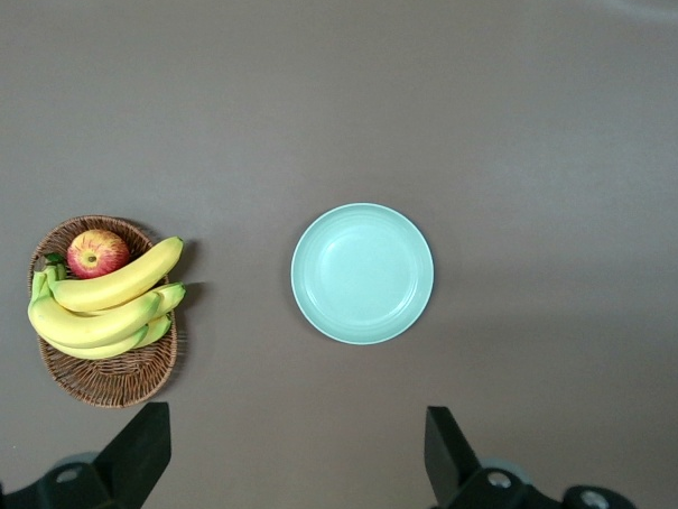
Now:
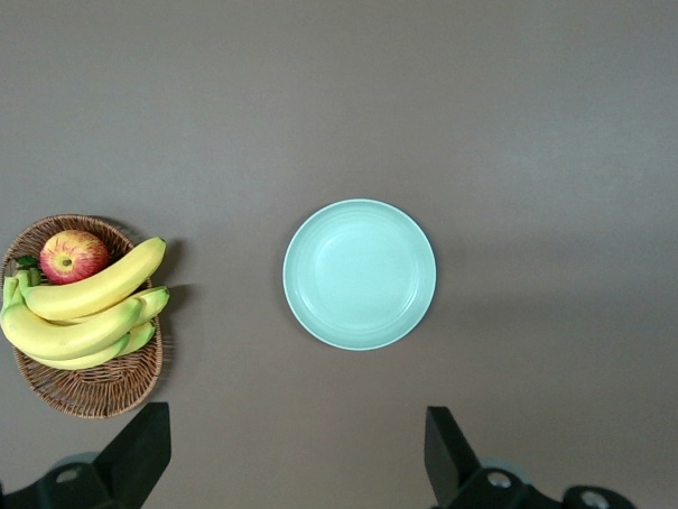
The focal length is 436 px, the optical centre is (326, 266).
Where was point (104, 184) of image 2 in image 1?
[126, 188]
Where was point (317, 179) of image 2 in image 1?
[323, 185]
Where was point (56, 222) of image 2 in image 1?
[82, 222]
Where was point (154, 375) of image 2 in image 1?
[168, 366]
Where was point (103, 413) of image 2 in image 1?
[120, 402]
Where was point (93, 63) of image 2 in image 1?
[120, 78]
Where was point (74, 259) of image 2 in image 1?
[99, 256]
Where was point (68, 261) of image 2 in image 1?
[93, 258]
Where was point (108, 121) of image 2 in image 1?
[131, 131]
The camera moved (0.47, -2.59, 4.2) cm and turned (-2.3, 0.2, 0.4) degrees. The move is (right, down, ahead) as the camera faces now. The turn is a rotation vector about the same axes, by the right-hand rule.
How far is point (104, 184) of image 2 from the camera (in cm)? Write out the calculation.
Same point in image 1: (126, 188)
Lens distortion: small
Without the rotation = (126, 188) rotated by (2.3, -0.2, -0.4) degrees = (122, 171)
Shift in x = 122 - 104 = 18 px
Pixels from centre = 122 - 326 = -204 px
Depth = (focal length * move right - pixels from centre * move ahead) / shift = (436 * 0.47 - (-204) * 4.2) / 18 = (204.92 - (-856.8)) / 18 = 1061.72 / 18 = 59.0 cm
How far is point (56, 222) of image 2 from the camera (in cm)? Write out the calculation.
Same point in image 1: (82, 222)
Lens distortion: small
Without the rotation = (82, 222) rotated by (2.3, -0.2, -0.4) degrees = (78, 206)
Shift in x = 78 - 56 = 22 px
Pixels from centre = 78 - 326 = -248 px
Depth = (focal length * move right - pixels from centre * move ahead) / shift = (436 * 0.47 - (-248) * 4.2) / 22 = (204.92 - (-1041.6)) / 22 = 1246.52 / 22 = 56.7 cm
